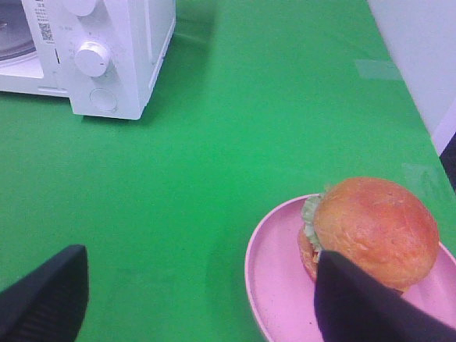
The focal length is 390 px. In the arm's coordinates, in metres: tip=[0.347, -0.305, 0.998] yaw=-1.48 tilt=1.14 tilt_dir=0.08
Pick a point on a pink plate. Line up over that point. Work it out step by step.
Pink plate: pixel (276, 273)
Where the gripper would land: below the picture
Offset right in the picture ≈ 0.080 m
Offset up in the picture ≈ 0.133 m
Picture right, in the arm's axes = (cos(yaw), sin(yaw)) = (cos(-1.48), sin(-1.48)) = (0.091, -0.996)
Picture up, in the arm's axes = (-sin(yaw), cos(yaw)) = (0.996, 0.091)
Move = offset right × picture right + offset up × picture up = 0.080 × (0.091, -0.996) + 0.133 × (0.996, 0.091) = (0.140, -0.068) m
Goal = tip + move = (0.347, -0.305) + (0.140, -0.068) = (0.487, -0.373) m
Length of the move = √(0.140² + (-0.068)²) = 0.156 m
Lined up before the move (within 0.02 m)? 0.156 ≥ 0.02, so no
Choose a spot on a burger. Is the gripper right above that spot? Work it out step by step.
Burger: pixel (370, 230)
Where the gripper would land: below the picture
Offset right in the picture ≈ 0.134 m
Offset up in the picture ≈ 0.118 m
Picture right, in the arm's axes = (cos(yaw), sin(yaw)) = (cos(-1.48), sin(-1.48)) = (0.091, -0.996)
Picture up, in the arm's axes = (-sin(yaw), cos(yaw)) = (0.996, 0.091)
Move = offset right × picture right + offset up × picture up = 0.134 × (0.091, -0.996) + 0.118 × (0.996, 0.091) = (0.130, -0.123) m
Goal = tip + move = (0.347, -0.305) + (0.130, -0.123) = (0.477, -0.428) m
Length of the move = √(0.130² + (-0.123)²) = 0.179 m
Lined up (within 0.02 m)? 0.179 ≥ 0.02, so no
